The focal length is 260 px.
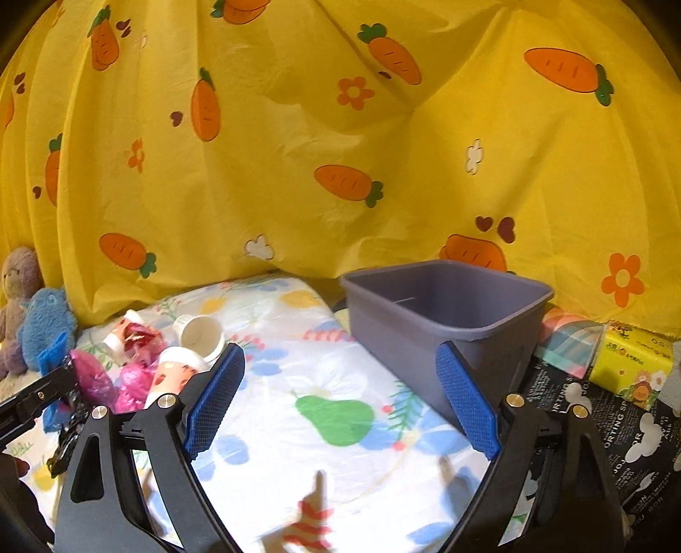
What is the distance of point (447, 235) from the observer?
0.532 meters

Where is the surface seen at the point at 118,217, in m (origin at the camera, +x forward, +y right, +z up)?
(0.442, -0.512, 0.144)

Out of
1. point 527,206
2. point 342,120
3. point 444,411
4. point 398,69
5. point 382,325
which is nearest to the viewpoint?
point 444,411

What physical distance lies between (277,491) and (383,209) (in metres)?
0.605

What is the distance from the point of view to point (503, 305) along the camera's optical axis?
0.350 metres

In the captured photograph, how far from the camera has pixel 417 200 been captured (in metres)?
0.596

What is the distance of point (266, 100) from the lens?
1.610 feet

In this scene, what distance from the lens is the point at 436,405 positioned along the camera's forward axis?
0.219 metres

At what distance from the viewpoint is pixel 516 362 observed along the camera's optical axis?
257 mm

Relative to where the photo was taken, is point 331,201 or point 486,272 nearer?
point 486,272

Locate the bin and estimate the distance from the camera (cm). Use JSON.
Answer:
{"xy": [447, 314], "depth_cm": 45.4}

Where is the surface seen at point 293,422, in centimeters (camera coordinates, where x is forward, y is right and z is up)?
(22.6, -4.4, -13.9)

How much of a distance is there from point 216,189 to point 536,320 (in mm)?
546

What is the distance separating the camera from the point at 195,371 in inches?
9.15

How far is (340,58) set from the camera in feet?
1.370

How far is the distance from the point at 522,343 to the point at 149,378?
0.440m

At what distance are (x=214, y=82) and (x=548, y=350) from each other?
2.603ft

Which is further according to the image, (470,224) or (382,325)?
(470,224)
